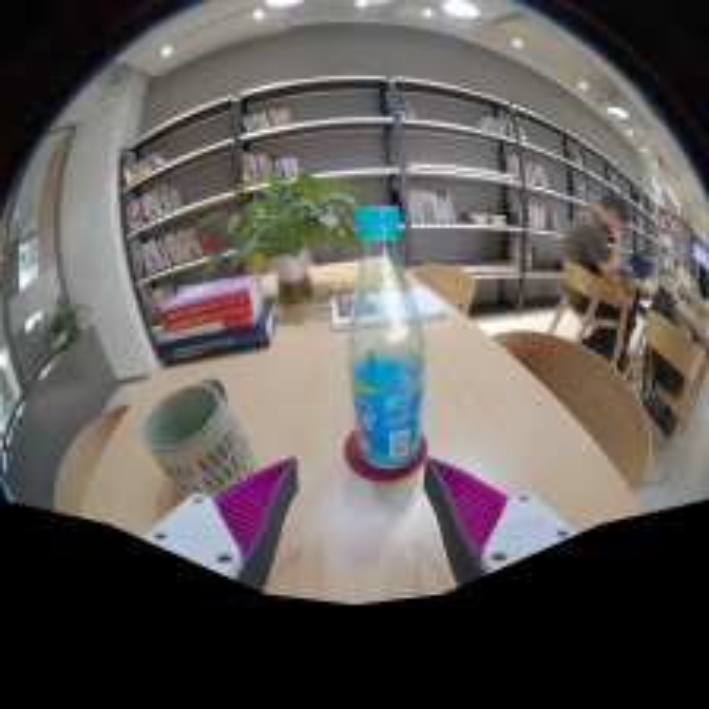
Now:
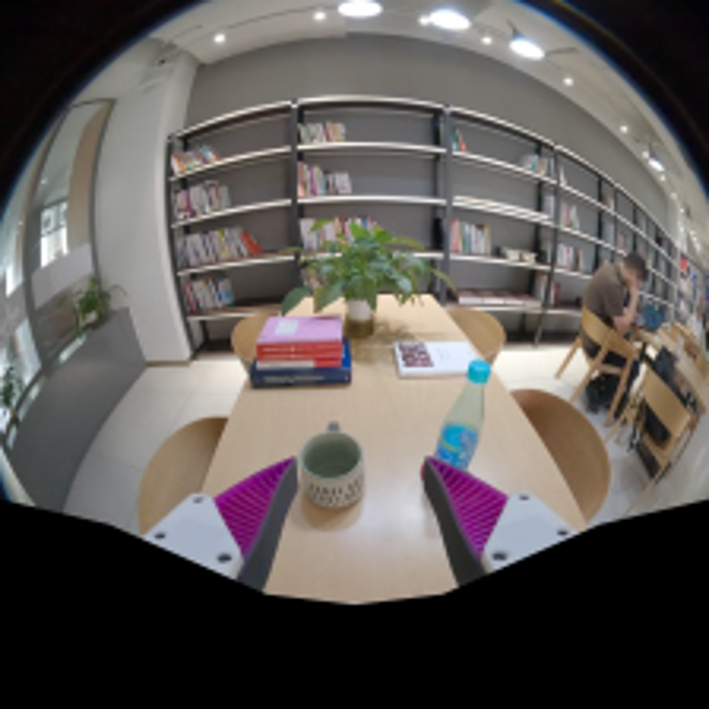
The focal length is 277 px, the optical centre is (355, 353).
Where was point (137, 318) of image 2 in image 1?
[104, 335]
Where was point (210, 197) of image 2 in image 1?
[161, 202]
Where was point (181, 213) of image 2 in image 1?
[136, 222]
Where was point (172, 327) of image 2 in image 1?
[137, 339]
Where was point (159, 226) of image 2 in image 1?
[116, 238]
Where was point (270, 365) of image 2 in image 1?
[178, 335]
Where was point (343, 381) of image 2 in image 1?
[260, 342]
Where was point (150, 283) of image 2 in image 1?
[111, 297]
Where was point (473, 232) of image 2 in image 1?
[434, 200]
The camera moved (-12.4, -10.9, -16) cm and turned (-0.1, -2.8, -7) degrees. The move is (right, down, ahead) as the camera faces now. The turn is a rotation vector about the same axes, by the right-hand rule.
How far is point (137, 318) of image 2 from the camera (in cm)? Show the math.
Same point in image 1: (104, 335)
Lens distortion: too large to triangulate
Estimated depth: about 190.1 cm
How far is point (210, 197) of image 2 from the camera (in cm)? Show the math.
Same point in image 1: (161, 202)
Lens distortion: too large to triangulate
Estimated depth: about 167.4 cm
